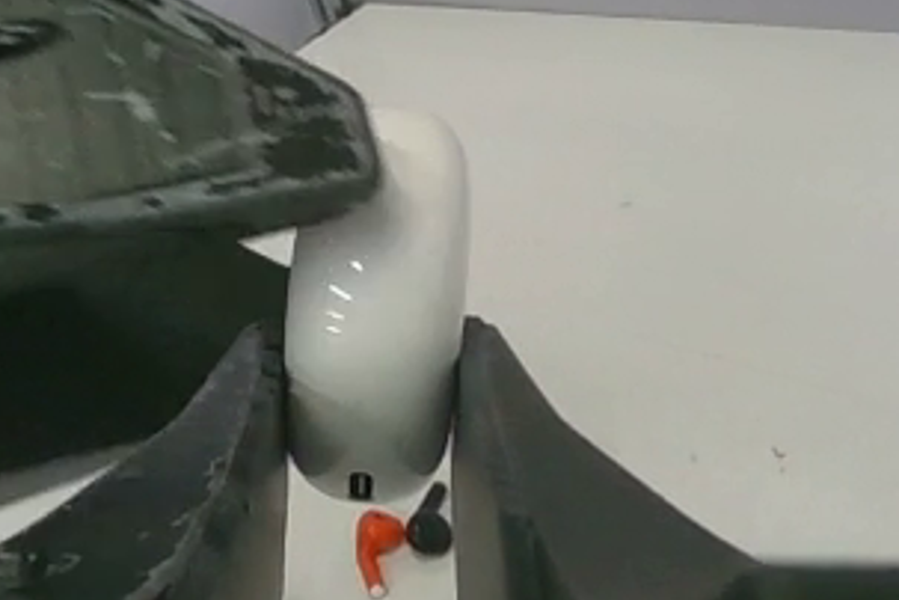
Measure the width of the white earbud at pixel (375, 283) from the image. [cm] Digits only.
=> 2
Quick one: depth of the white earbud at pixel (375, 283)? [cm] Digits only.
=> 13
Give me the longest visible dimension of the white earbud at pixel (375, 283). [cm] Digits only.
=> 5
